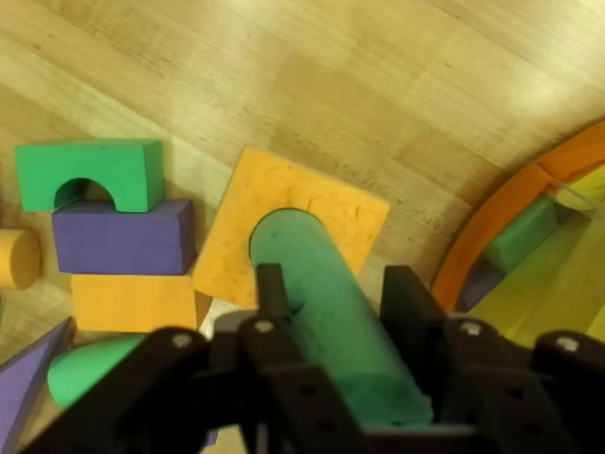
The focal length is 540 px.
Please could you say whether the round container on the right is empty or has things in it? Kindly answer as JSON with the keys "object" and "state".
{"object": "round container", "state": "has things in it"}
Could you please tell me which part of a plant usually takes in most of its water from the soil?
The roots usually take in most of a plant's water from the soil.
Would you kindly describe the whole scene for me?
A dark gripper holds a green cylinder over an orange block with a round hole, on a light wooden surface. To the left are more coloured blocks, including green, purple and orange ones. On the right is part of a round, orange-rimmed container with yellow, green and purple pieces in it.
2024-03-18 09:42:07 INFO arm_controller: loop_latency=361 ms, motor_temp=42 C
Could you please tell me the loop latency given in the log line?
The loop latency in the log line is 361 ms.
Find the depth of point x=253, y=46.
30.9 cm
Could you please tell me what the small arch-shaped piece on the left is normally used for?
It is normally used as a toy building block, for example to make bridges or doorways.
